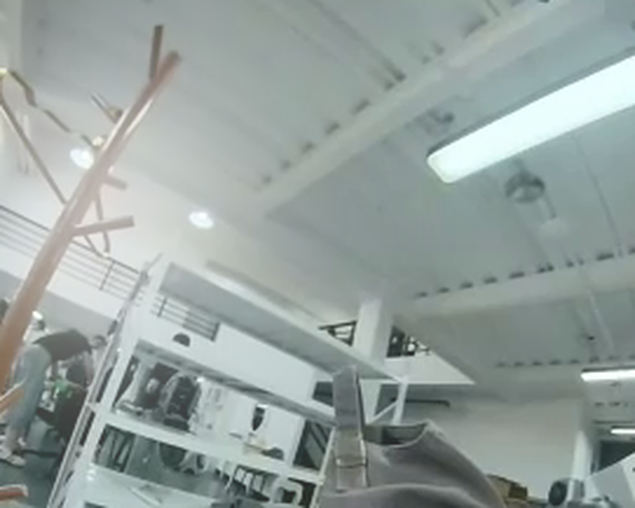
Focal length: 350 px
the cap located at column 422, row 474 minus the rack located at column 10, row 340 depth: -0.1 m
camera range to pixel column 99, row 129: 2.1 m
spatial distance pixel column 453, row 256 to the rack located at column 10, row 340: 3.3 m
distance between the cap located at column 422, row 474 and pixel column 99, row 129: 2.6 m
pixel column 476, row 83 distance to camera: 1.8 m
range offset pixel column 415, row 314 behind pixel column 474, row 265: 0.7 m
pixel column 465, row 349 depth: 4.9 m
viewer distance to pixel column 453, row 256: 3.2 m
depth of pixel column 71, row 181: 6.0 m
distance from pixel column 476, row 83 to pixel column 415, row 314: 2.6 m
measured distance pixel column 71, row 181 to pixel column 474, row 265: 7.0 m
